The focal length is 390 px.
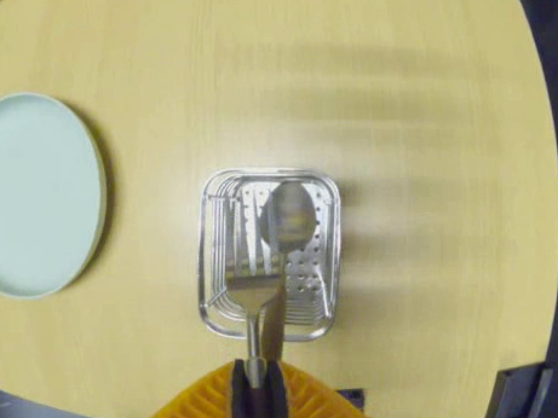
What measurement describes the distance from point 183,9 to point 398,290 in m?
0.335

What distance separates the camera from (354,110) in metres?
0.294

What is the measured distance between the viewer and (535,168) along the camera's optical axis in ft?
0.924

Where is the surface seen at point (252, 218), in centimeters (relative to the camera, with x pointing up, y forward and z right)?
(-0.8, 28.4, -1.9)

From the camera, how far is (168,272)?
0.981ft

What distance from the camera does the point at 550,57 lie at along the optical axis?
0.406m

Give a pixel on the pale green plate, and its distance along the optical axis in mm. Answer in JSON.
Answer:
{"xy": [26, 193], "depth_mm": 308}

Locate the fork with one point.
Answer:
(252, 284)

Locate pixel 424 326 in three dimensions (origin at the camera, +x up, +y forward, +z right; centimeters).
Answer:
(-10.9, 28.4, 11.6)

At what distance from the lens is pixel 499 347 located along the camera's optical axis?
278mm

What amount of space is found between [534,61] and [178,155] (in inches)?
13.24

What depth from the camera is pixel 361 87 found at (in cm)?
29.4

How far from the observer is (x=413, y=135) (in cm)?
29.0

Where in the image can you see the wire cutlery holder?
[219, 234]

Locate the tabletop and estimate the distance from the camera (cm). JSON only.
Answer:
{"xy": [231, 54], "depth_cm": 30.2}

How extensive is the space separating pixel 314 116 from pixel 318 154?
3.5cm

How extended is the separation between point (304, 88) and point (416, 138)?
10.0 cm

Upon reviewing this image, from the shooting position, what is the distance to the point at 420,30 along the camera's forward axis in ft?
0.947

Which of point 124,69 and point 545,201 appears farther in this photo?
point 124,69
